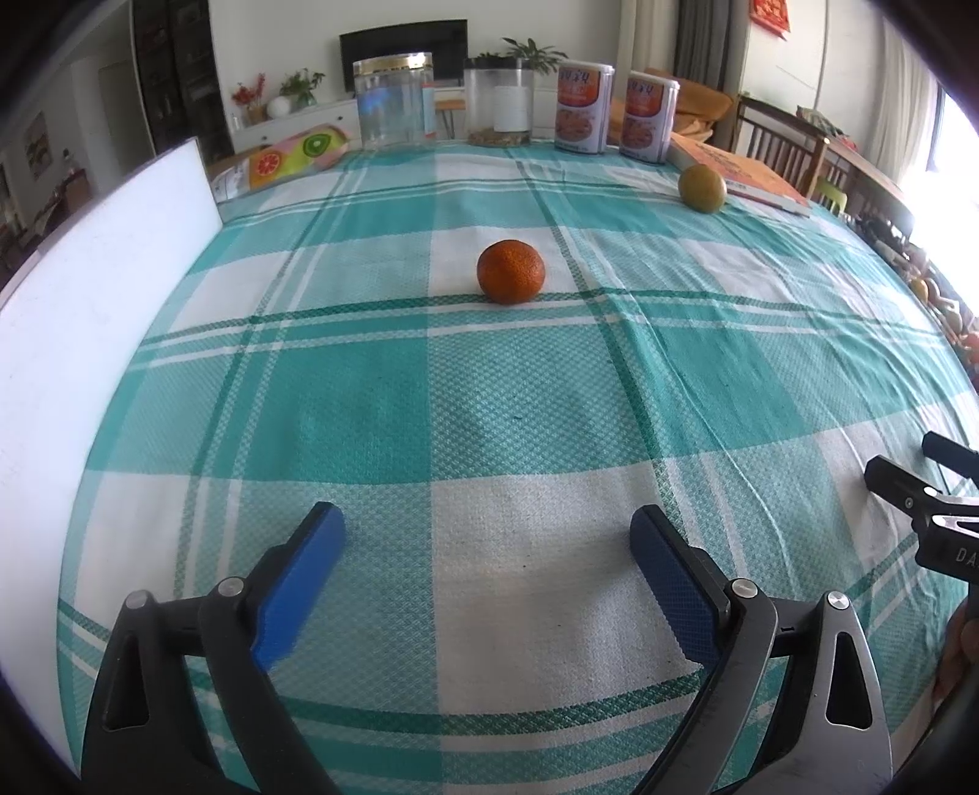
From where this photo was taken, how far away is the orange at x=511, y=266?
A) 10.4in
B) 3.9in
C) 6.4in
C)
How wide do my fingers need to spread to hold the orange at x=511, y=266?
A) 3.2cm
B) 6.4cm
A)
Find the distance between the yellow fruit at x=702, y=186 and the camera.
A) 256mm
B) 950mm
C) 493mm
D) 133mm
A)
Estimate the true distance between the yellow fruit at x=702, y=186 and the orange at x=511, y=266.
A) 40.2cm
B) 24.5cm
B)
